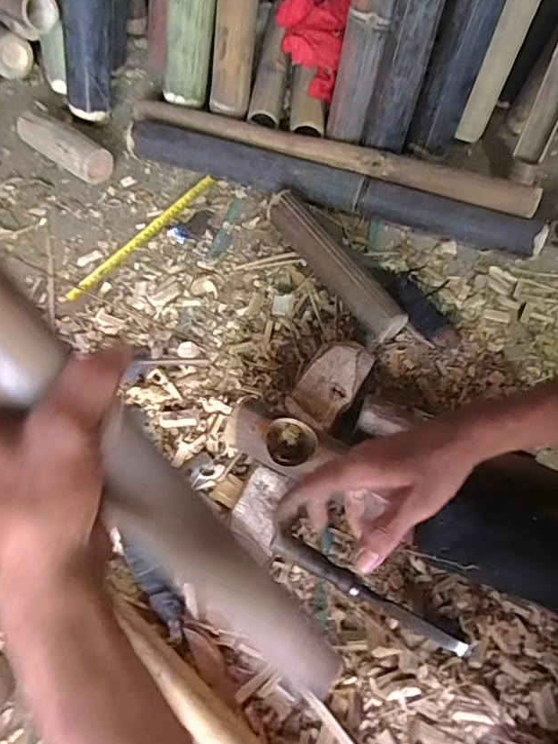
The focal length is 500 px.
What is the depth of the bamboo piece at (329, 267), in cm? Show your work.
Opposite edges: (274, 196), (396, 335)
Actual span ≈ 26.8 cm
Span in pixels = √((396 − 274)² + (335 − 196)²) = 185 px
Depth = focal length × actual span ÷ span in pixels = 500 × 26.8 ÷ 185 = 72.4 cm
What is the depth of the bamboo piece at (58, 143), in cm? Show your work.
Opposite edges: (20, 115), (110, 177)
Actual span ≈ 17.7 cm
Span in pixels = √((110 − 20)² + (177 − 115)²) = 109 px
Depth = focal length × actual span ÷ span in pixels = 500 × 17.7 ÷ 109 = 81.2 cm
